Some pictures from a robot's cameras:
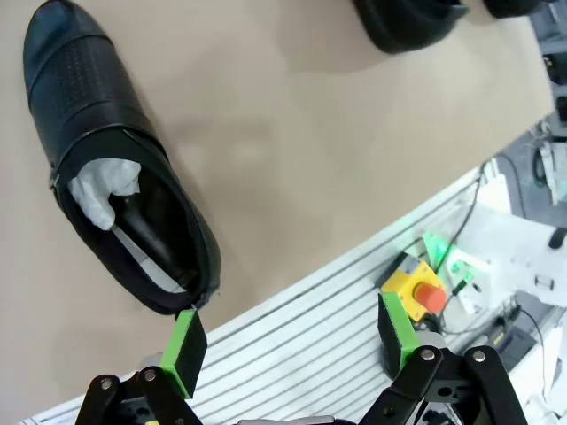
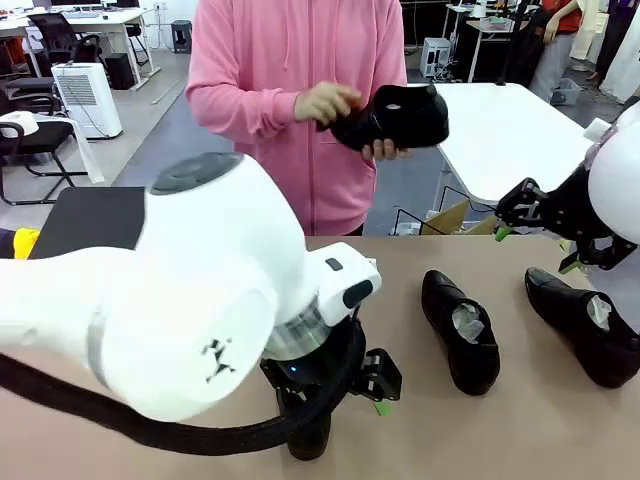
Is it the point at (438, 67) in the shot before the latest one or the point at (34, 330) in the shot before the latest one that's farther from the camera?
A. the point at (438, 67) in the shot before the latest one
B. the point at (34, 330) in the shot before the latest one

A.

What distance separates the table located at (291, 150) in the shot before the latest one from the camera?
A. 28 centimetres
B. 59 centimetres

A.

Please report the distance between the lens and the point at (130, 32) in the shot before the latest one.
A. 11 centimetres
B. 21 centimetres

B.

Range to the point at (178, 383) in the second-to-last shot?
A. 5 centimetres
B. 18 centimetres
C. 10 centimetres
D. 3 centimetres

C.

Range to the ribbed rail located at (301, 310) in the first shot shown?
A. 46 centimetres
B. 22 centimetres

A.

